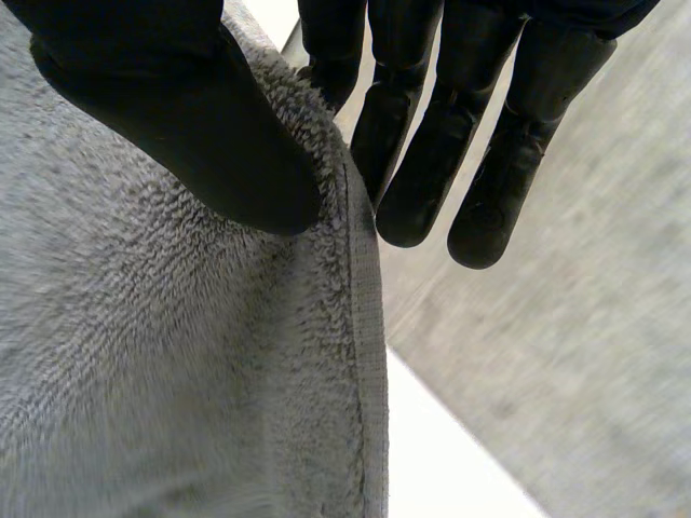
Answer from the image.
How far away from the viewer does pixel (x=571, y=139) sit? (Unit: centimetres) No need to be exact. 60 centimetres
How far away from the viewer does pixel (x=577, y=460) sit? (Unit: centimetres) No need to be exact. 58 centimetres
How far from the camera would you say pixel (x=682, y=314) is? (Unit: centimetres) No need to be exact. 52 centimetres
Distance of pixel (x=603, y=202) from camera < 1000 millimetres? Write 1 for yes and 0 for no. 1
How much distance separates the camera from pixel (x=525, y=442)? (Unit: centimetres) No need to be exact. 61 centimetres
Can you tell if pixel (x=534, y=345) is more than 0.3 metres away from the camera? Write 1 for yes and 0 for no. 1
